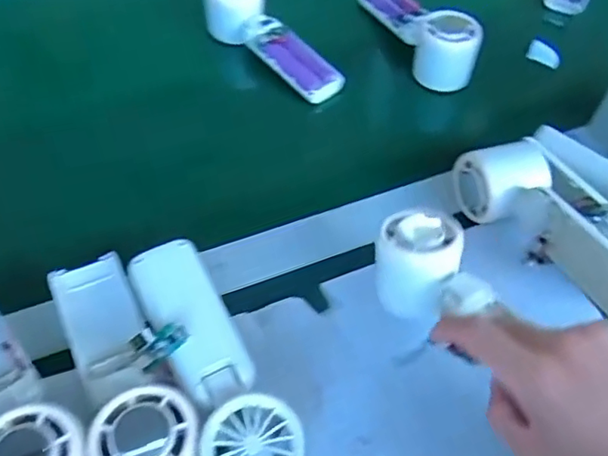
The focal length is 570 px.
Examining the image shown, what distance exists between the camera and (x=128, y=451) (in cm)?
29.5

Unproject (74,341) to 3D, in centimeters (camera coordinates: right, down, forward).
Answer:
(-14.2, 7.0, 35.7)

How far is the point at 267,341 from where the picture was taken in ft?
1.257

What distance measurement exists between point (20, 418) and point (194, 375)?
0.298ft

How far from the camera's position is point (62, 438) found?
297 millimetres

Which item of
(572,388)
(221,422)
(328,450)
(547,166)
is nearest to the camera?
(572,388)

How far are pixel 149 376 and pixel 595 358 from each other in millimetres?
248

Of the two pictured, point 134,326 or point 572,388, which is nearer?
point 572,388

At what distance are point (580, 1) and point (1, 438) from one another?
666 millimetres

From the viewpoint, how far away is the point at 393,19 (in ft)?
1.896

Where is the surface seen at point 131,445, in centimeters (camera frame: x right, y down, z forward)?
(-9.0, 11.3, 29.7)

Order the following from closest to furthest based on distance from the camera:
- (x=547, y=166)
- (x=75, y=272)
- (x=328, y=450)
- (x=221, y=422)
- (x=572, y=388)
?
1. (x=572, y=388)
2. (x=221, y=422)
3. (x=328, y=450)
4. (x=75, y=272)
5. (x=547, y=166)

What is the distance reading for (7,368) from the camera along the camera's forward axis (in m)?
0.346

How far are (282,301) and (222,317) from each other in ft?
0.201

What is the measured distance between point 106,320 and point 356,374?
166mm

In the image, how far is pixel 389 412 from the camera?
361 millimetres

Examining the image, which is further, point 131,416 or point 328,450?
point 328,450

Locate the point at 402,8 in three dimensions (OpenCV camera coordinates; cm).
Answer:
(10.1, -22.4, 58.0)

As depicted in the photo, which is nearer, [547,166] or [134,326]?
[134,326]

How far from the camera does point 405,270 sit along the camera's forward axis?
361mm

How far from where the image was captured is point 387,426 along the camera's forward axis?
1.171ft

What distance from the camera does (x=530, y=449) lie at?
27.6 cm

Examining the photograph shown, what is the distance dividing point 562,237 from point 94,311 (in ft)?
1.064
